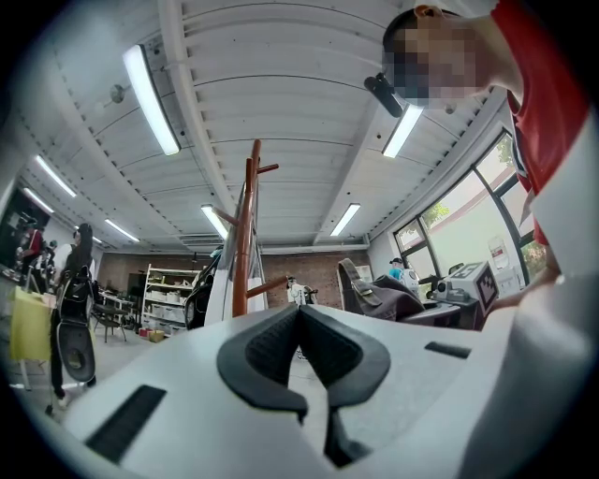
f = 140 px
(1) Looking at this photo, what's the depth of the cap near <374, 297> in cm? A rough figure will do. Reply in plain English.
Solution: Looking through the camera, the cap near <374, 297> is about 16 centimetres away.
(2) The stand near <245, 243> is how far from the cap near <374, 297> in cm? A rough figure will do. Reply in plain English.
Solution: Between the cap near <374, 297> and the stand near <245, 243>, the distance is 29 centimetres.
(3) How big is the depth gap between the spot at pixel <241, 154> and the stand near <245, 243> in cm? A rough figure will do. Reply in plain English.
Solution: The depth gap between the stand near <245, 243> and the farther spot at pixel <241, 154> is 128 centimetres.
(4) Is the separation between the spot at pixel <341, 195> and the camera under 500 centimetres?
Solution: Yes.
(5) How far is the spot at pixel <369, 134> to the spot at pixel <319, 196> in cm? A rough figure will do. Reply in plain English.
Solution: The real-world distance between the spot at pixel <369, 134> and the spot at pixel <319, 196> is approximately 138 centimetres.
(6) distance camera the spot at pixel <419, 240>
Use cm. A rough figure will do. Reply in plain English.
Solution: The camera sees the spot at pixel <419, 240> at a depth of 285 centimetres.
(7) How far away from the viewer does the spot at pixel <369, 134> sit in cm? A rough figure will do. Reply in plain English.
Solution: The distance from the camera to the spot at pixel <369, 134> is 129 centimetres.
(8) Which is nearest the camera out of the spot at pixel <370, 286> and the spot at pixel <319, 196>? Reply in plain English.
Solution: In this photo, of the spot at pixel <370, 286> and the spot at pixel <319, 196>, the one closer to the camera is the spot at pixel <370, 286>.
